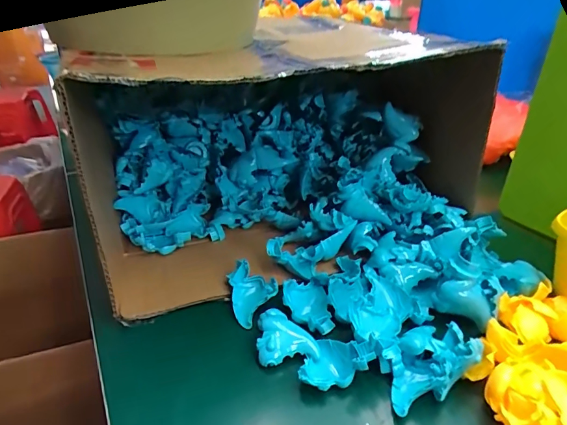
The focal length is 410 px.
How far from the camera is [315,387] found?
353 mm

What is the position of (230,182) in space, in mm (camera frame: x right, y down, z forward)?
(-78, -44, 604)

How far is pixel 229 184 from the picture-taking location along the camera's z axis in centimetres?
60.3

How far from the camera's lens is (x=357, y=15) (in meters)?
1.303

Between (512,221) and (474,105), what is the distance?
29.1 cm

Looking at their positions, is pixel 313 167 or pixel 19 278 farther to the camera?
pixel 19 278

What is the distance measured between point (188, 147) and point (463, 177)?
1.254 ft

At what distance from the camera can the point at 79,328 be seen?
1180 millimetres

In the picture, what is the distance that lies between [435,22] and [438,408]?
76.3 centimetres

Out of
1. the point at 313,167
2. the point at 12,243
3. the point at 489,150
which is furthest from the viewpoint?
the point at 12,243

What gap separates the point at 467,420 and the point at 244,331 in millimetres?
219

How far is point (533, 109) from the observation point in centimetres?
56.6

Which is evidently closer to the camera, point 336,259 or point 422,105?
point 336,259

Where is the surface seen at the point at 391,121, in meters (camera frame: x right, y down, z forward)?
(0.150, -0.127, 0.570)

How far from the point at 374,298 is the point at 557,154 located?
0.394 metres

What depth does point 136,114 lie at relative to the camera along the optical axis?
0.586 metres

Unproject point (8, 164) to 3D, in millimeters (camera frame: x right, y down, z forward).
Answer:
(-1268, -221, 1886)

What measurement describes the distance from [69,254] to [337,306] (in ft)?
3.075

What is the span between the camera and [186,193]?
60.0 centimetres

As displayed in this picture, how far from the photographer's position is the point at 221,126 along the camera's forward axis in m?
0.610

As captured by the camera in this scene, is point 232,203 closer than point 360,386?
No

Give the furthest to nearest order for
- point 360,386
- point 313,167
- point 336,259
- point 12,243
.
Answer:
1. point 12,243
2. point 313,167
3. point 336,259
4. point 360,386

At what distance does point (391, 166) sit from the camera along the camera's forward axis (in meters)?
0.574
